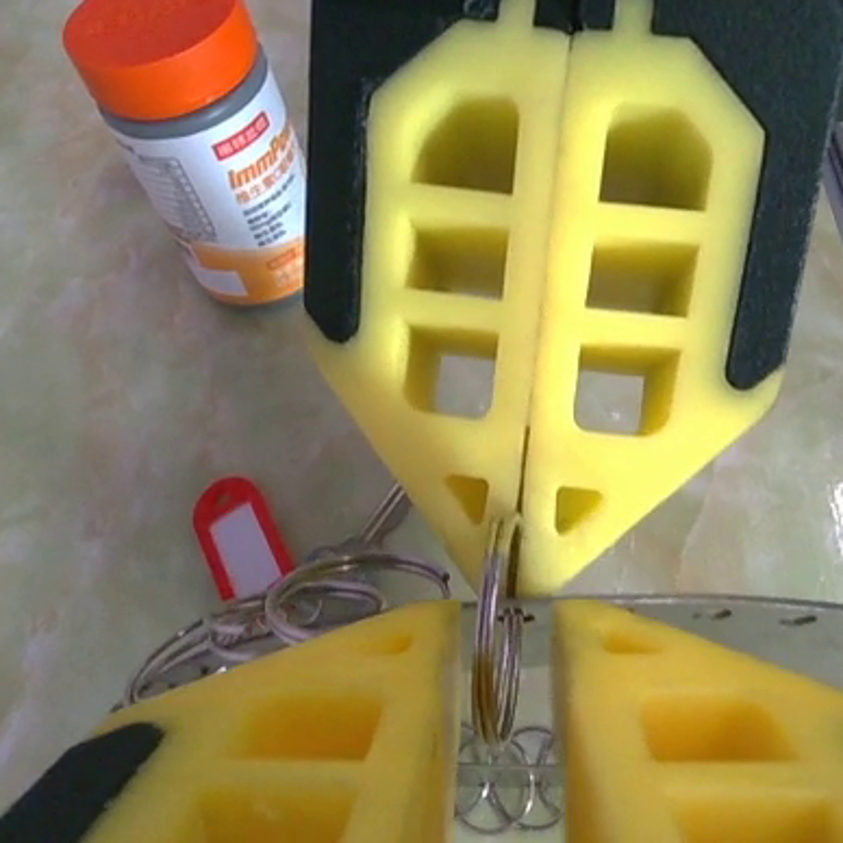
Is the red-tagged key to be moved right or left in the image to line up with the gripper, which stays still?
Right.

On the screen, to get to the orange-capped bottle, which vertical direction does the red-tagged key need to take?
Up.

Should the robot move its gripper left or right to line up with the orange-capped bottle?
Left.

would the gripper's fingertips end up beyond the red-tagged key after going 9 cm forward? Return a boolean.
False

